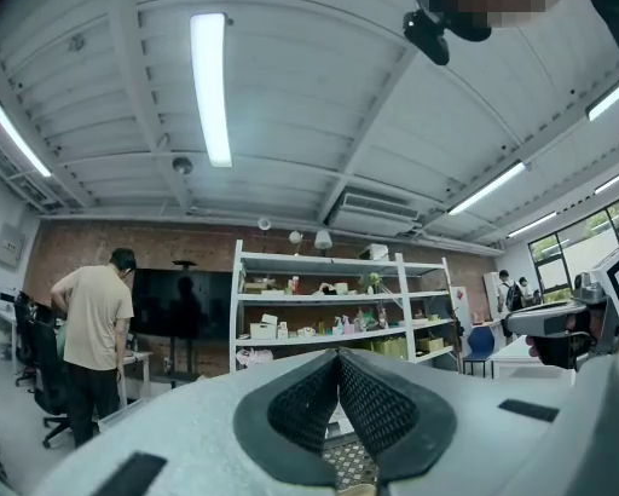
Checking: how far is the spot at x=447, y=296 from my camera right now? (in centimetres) 222.8 centimetres.
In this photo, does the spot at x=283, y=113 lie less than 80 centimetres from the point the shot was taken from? No.
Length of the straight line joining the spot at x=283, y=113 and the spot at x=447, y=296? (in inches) 122.5 inches.
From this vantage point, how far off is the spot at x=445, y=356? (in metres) 2.129 metres.
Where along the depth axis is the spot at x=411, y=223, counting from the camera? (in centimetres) 268.0 centimetres.
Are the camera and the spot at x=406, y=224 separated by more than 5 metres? No.
